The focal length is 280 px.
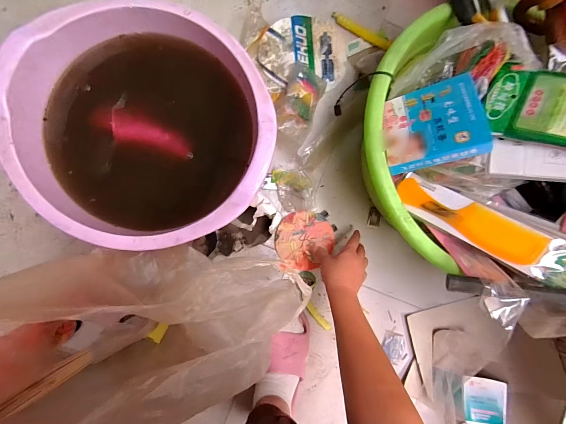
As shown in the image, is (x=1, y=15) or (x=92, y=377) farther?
(x=1, y=15)

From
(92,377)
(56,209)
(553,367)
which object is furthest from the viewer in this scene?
(553,367)

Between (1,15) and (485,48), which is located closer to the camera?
(485,48)

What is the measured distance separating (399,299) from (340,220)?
0.728 feet

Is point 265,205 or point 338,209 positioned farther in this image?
point 338,209

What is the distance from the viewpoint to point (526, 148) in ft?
1.30

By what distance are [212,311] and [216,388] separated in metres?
0.10

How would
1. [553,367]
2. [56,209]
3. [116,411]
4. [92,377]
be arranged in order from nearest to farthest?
[116,411]
[56,209]
[92,377]
[553,367]

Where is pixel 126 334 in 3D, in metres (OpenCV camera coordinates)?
(-0.277, 0.216, 0.497)

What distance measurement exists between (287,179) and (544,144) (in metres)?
0.41

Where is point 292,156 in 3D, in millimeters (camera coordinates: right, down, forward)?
(20, -121, 613)

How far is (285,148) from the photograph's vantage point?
2.002 ft

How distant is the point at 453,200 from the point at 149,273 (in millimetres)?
482

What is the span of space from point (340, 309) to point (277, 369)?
19.7 cm

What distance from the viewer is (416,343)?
0.62 metres

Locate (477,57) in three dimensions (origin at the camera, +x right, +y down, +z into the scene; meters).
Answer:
(0.290, -0.231, 0.418)

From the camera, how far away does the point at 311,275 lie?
61.1 centimetres

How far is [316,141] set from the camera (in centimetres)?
59.7

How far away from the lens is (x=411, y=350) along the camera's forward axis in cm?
62.4

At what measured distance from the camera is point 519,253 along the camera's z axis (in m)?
0.41

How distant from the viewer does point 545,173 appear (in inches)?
14.96

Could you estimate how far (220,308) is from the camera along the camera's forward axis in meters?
0.42

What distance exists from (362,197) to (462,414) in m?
0.48
